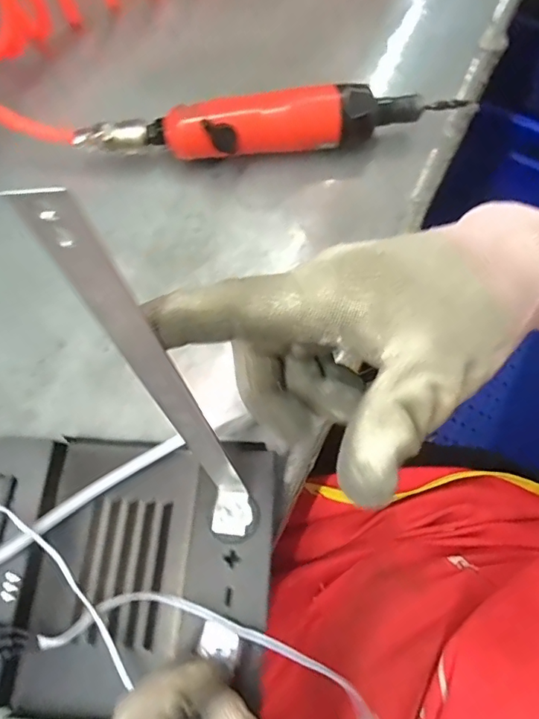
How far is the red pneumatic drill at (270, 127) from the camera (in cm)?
35.9
